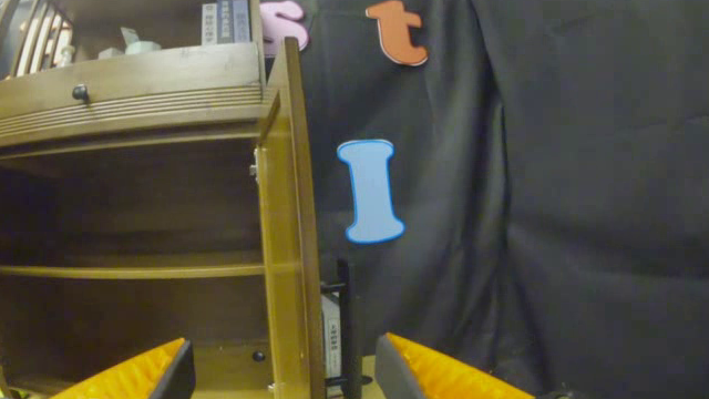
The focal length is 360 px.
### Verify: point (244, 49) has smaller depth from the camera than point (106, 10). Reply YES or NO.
YES

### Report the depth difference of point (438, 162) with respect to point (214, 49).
How much farther point (438, 162) is than point (214, 49) from the camera: 51.7 centimetres.

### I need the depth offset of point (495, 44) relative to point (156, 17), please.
Relative to point (156, 17), point (495, 44) is further back by 22.8 centimetres.

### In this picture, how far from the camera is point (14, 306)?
The distance from the camera to point (14, 306) is 44.7 centimetres.

